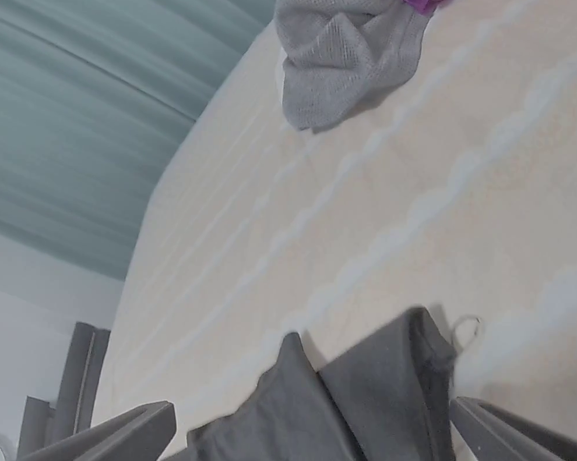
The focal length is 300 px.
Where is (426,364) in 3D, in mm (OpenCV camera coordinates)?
(57, 55, 110)

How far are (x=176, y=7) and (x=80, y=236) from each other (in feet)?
5.82

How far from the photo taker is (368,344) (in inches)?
5.22

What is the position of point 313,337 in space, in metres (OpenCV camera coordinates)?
(0.015, 0.064, 0.175)

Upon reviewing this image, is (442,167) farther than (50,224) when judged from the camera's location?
No

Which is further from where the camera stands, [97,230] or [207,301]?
[97,230]

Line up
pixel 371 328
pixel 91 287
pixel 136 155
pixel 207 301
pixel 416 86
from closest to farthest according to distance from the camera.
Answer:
pixel 371 328, pixel 416 86, pixel 207 301, pixel 136 155, pixel 91 287

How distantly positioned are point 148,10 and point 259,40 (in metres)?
0.70

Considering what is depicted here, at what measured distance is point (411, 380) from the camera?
11.0cm

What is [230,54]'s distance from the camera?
131.0 cm

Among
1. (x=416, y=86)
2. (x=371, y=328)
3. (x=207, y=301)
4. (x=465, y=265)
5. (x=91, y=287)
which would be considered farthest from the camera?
(x=91, y=287)

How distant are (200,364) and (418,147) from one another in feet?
0.89

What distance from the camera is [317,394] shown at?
0.471 feet

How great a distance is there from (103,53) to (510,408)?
1.78 meters

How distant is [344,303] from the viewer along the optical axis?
0.551ft

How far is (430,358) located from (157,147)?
1793 millimetres

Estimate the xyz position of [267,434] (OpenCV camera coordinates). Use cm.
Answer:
(-1.4, 12.5, 16.1)

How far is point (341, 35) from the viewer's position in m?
0.21

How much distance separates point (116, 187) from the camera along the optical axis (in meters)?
1.80

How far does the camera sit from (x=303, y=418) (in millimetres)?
144

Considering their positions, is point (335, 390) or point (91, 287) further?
point (91, 287)

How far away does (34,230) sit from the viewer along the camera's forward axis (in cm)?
195.9

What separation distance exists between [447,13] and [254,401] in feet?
1.10
